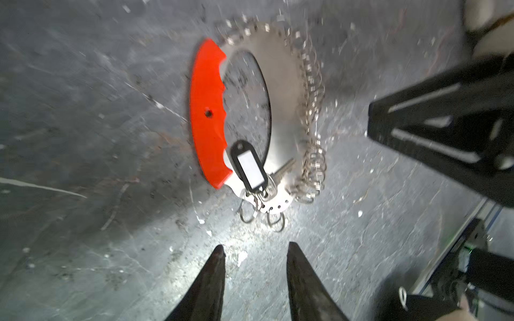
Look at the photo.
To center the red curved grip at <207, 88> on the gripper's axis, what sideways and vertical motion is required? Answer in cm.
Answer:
It's 4.3 cm to the left and 6.4 cm up in the gripper's frame.
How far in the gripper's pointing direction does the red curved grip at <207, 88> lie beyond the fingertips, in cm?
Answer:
I'd say 10.3 cm.
